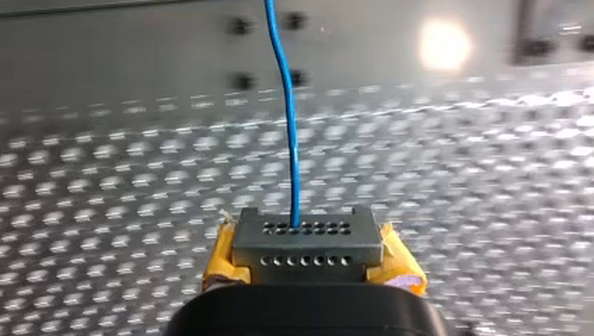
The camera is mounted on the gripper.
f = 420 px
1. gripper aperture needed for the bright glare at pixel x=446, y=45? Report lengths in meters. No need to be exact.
~0.03 meters
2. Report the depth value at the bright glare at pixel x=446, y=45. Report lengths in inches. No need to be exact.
~10 inches
